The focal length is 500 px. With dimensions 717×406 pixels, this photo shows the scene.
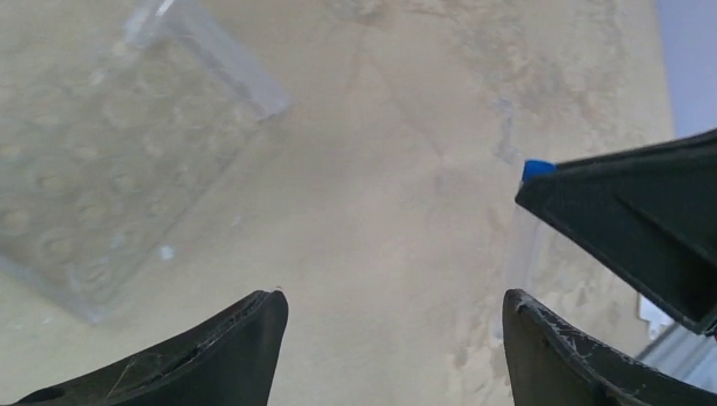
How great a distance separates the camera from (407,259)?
33.5 cm

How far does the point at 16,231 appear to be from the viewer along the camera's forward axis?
0.219m

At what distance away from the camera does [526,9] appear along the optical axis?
0.434 metres

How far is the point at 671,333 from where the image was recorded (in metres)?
0.547

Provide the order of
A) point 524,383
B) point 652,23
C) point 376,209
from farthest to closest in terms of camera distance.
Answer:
point 652,23 → point 376,209 → point 524,383

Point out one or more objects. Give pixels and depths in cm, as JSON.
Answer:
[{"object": "tray", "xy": [93, 177], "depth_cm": 23.6}, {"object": "held vial", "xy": [523, 242], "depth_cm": 40.8}]

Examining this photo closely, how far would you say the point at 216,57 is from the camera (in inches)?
10.72

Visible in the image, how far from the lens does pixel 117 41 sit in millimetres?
247

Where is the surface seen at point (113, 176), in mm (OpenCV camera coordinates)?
(-111, -12, 241)

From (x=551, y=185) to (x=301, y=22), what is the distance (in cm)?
19.0

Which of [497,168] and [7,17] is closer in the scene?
[7,17]

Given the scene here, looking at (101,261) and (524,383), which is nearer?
(524,383)

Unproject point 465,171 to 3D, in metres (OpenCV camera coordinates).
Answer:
(0.082, -0.024, 0.373)

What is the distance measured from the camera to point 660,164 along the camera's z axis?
0.522 ft

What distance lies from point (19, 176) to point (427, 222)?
0.228 m

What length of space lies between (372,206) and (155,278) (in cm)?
13.4

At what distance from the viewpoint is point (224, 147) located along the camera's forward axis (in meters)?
0.271

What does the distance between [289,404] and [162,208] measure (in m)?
0.126
